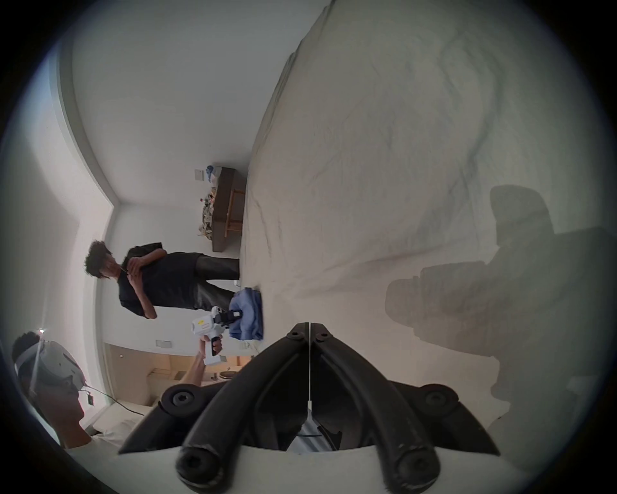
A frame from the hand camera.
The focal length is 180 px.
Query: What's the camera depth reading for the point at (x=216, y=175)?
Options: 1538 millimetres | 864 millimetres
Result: 1538 millimetres
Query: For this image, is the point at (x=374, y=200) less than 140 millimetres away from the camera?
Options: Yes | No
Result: No
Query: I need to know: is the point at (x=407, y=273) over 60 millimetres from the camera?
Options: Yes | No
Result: Yes
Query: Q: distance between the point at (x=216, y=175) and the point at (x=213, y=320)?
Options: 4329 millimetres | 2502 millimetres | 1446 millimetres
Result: 1446 millimetres
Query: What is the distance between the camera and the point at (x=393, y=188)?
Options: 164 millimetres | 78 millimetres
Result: 164 millimetres
